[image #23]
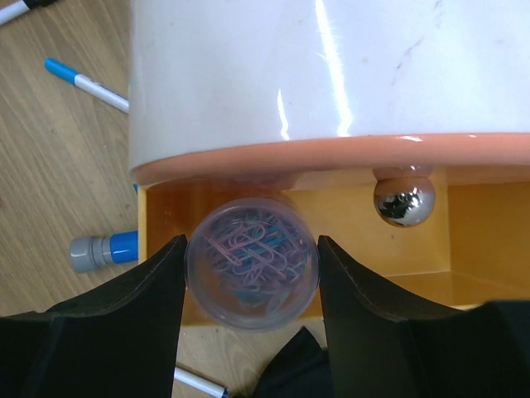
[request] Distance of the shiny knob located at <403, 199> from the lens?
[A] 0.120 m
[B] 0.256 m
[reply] [A] 0.120 m
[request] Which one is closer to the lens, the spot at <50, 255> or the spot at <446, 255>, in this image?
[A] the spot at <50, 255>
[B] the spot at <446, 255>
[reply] [B] the spot at <446, 255>
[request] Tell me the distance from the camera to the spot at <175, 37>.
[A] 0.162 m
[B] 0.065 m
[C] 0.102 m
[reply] [C] 0.102 m
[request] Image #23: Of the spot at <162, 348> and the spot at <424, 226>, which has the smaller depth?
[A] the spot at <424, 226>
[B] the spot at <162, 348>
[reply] [B] the spot at <162, 348>
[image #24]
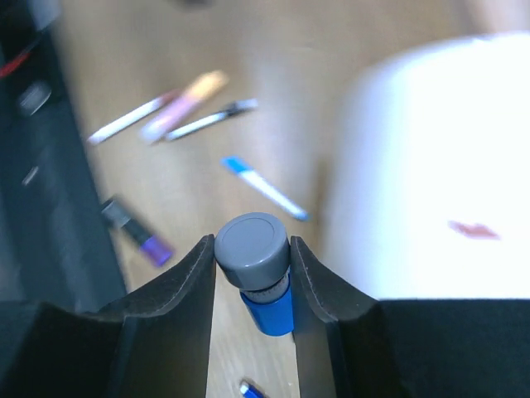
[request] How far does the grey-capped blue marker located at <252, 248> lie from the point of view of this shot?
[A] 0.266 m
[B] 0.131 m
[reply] [B] 0.131 m
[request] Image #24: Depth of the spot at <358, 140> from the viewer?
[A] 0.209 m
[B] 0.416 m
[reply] [B] 0.416 m
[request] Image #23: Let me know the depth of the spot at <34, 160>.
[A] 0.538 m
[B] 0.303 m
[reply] [B] 0.303 m
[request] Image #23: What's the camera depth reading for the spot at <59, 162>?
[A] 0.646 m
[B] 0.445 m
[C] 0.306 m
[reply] [C] 0.306 m
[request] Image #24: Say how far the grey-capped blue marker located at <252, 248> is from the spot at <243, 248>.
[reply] 0.003 m
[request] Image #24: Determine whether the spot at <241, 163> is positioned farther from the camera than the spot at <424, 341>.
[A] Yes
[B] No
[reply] [A] Yes
